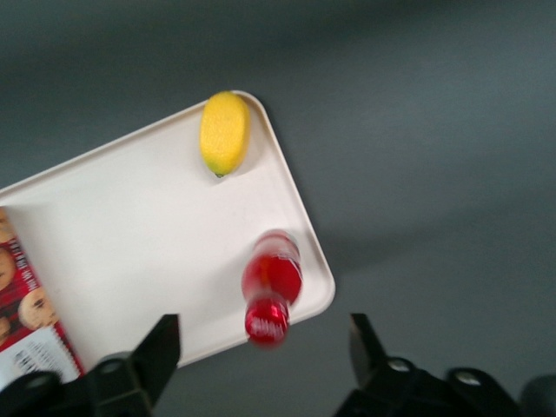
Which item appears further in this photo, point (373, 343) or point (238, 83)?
point (238, 83)

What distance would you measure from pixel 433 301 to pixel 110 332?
15.02 inches

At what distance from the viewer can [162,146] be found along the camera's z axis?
1.208ft

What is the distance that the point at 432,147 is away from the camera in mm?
372

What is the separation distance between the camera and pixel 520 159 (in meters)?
0.374

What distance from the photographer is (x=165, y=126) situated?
1.199 feet

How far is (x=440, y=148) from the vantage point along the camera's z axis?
0.372 meters

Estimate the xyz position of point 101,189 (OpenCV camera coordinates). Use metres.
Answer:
(-0.202, -0.022, 0.373)

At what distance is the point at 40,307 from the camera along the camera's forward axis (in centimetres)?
34.6

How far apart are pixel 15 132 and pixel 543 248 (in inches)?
24.17

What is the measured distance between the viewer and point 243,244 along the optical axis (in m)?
0.381

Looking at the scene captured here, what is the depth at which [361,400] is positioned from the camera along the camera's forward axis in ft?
0.257

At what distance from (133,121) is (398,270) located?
0.343 m

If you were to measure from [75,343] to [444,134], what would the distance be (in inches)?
19.12

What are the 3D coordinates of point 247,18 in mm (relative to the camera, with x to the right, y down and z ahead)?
(-37, -204, 355)

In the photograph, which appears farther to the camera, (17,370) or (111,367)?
(17,370)

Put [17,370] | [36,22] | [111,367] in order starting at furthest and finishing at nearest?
[36,22]
[17,370]
[111,367]

